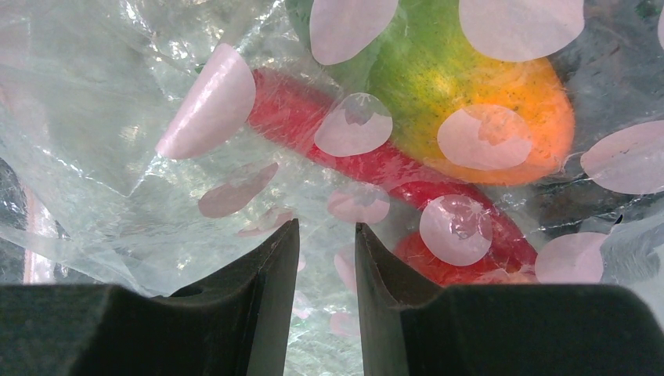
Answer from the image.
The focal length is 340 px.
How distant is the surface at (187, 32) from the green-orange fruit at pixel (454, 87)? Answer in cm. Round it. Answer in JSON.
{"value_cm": 14}

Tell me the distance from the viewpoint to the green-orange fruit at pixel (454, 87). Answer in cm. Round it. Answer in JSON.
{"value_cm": 9}

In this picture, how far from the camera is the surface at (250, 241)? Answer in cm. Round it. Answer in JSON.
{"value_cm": 21}

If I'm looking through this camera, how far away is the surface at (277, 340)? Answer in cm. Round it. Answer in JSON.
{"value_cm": 10}

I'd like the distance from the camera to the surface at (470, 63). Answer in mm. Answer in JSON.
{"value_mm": 87}

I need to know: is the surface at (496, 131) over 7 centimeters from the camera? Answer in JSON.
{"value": true}

